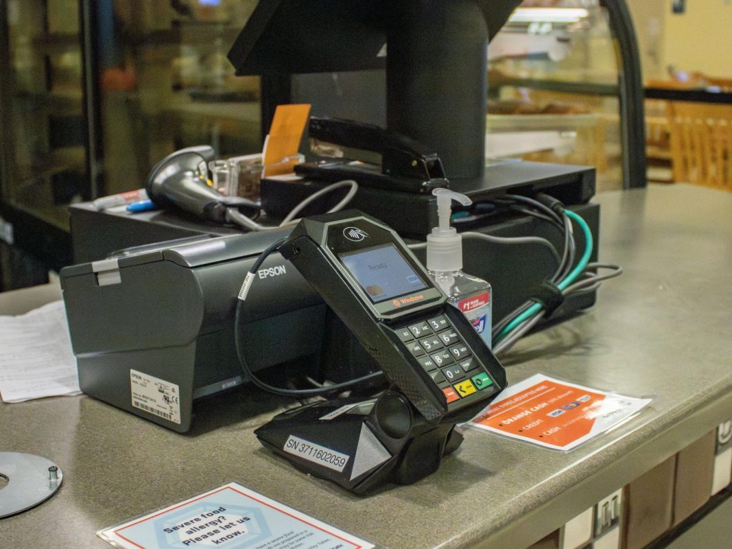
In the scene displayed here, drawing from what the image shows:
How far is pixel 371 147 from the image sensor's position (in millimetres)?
996

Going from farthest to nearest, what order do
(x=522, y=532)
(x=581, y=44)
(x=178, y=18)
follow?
(x=581, y=44), (x=178, y=18), (x=522, y=532)

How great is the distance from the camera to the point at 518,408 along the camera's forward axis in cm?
81

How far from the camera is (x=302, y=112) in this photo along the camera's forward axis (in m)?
1.08

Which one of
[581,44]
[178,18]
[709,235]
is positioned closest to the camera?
[709,235]

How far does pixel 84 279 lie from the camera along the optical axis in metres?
0.80

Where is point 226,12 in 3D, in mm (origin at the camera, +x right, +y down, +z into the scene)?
(-330, -618, 2034)

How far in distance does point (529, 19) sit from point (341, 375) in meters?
1.73

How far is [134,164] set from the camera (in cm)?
212

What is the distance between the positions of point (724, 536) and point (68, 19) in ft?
6.24

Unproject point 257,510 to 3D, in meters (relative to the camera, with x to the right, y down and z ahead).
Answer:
(-0.08, 0.17, 0.62)

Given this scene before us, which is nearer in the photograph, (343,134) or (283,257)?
(283,257)

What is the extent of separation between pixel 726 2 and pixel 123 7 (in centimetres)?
736

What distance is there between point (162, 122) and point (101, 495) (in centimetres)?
163

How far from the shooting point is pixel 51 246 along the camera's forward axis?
2.39 m

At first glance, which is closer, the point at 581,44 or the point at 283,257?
the point at 283,257

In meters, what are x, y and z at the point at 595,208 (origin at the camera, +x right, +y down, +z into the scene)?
(0.29, -0.08, 1.08)

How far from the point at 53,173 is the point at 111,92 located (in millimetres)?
474

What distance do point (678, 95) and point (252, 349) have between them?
2.91m

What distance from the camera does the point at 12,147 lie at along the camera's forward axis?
2.53 meters

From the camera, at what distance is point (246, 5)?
202 centimetres

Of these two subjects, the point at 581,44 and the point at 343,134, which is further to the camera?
the point at 581,44

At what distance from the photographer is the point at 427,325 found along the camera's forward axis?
2.14 feet
